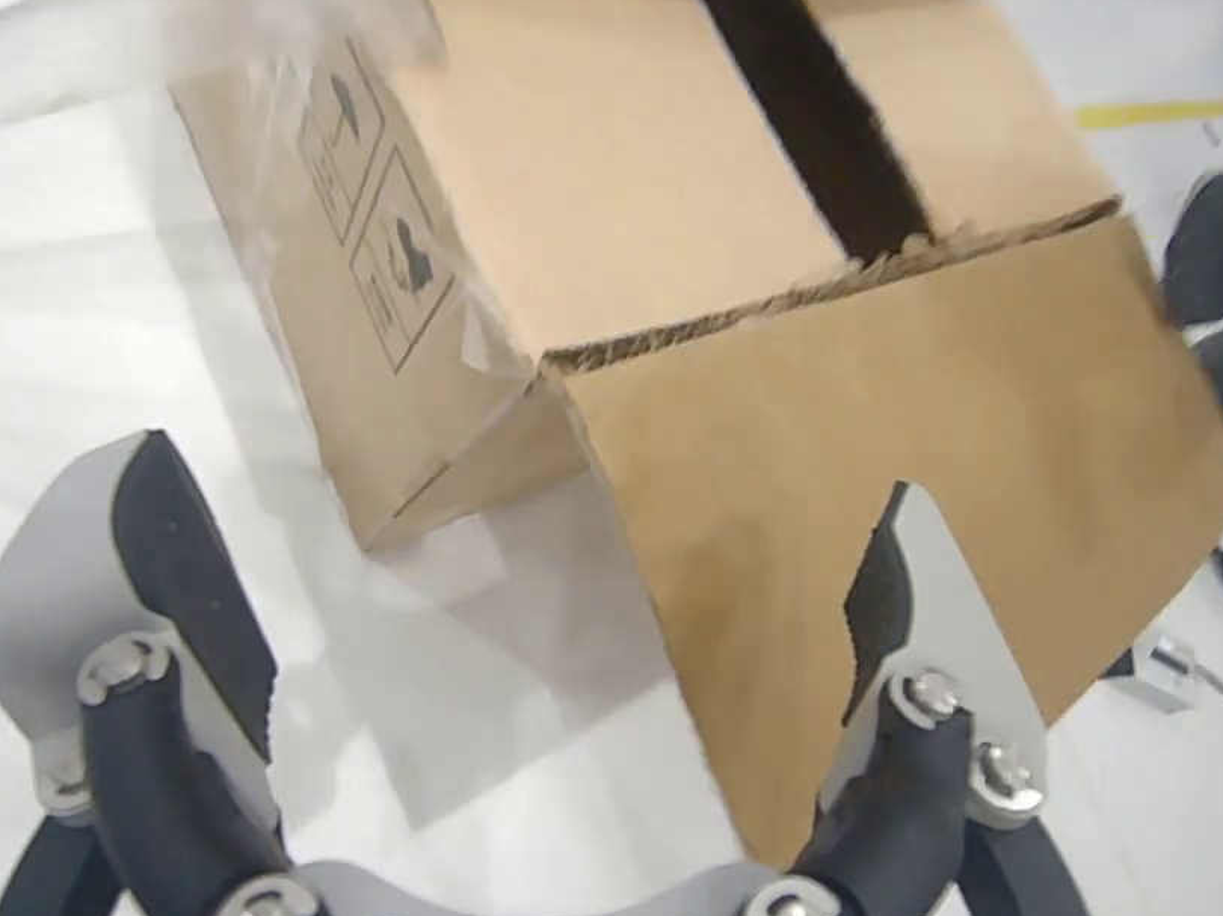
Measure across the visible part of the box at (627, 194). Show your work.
Actual size: about 30.9 cm
Edge pixels: (280, 339), (1009, 36)
Size in pixels = sqrt((1009 - 280)^2 + (339 - 36)^2) = 789 px
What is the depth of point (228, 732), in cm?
8.3
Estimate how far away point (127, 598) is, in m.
0.081
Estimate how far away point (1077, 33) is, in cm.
261.4
